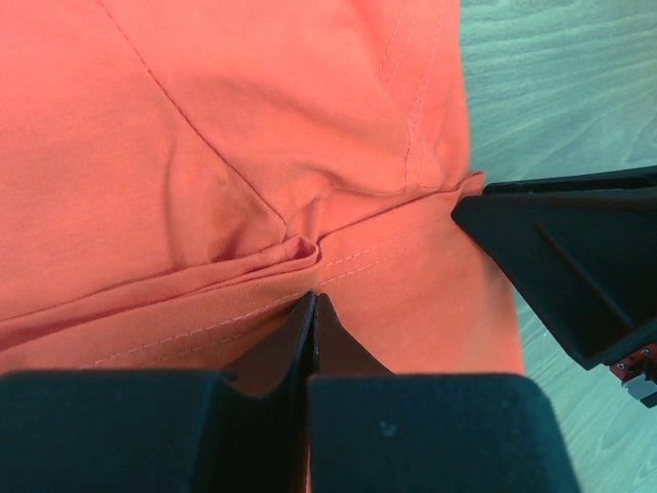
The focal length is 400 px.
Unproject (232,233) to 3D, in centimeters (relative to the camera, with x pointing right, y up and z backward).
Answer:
(-3.1, 0.6, -12.6)

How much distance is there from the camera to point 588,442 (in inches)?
11.29

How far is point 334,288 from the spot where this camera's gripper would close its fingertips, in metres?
0.009

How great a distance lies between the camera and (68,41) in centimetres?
10.0

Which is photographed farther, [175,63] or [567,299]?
[567,299]

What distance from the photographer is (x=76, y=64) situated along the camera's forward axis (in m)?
0.101

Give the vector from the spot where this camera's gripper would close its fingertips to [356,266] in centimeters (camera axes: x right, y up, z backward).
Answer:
(1.6, 1.3, -0.5)

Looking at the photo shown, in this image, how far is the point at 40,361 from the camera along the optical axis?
10.1 centimetres

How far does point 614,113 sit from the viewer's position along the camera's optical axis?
0.258 meters

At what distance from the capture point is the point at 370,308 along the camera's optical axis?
159mm

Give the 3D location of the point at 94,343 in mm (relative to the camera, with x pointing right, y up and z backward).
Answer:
(-63, -25, -107)

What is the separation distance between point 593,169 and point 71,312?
286 mm

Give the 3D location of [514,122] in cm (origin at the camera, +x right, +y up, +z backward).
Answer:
(9.6, 6.7, -20.8)

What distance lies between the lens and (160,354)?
0.117 meters

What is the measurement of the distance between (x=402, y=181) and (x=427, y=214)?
0.98 inches

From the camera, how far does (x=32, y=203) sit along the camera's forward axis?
99 millimetres

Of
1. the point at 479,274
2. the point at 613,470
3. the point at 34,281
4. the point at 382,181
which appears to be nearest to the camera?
the point at 34,281

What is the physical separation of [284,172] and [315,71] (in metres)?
0.034

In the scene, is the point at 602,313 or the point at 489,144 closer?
the point at 602,313

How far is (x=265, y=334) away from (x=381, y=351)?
0.053 meters

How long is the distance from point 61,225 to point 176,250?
0.029 m

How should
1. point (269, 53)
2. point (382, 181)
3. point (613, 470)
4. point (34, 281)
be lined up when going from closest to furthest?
1. point (34, 281)
2. point (269, 53)
3. point (382, 181)
4. point (613, 470)

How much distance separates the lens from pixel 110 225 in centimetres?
10.8

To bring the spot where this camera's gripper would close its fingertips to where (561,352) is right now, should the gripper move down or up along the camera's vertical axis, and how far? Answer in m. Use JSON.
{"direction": "down", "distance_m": 0.046}

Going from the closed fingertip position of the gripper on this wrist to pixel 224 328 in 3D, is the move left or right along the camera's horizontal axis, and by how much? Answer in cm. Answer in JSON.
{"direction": "left", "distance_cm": 2.7}

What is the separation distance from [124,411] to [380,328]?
0.137m

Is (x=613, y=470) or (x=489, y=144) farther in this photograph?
(x=613, y=470)
